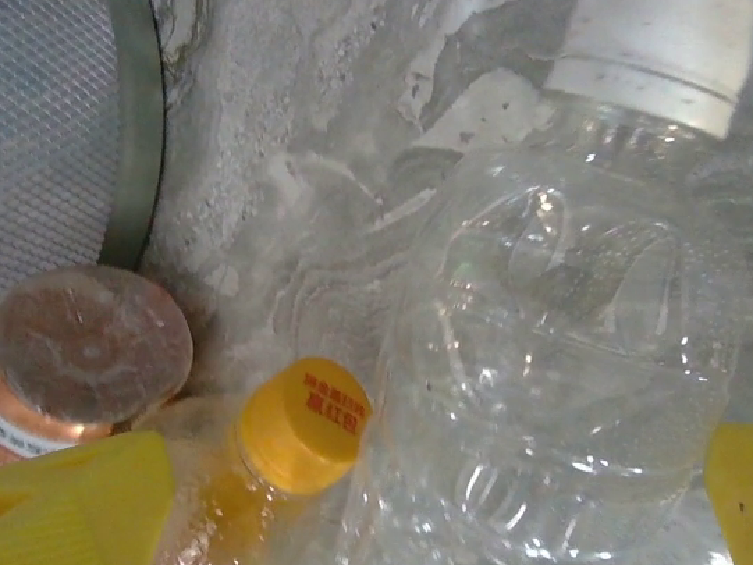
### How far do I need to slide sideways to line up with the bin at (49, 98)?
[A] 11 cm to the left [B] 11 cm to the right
[A]

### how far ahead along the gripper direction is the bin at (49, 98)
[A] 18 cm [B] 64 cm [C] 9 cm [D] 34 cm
[C]

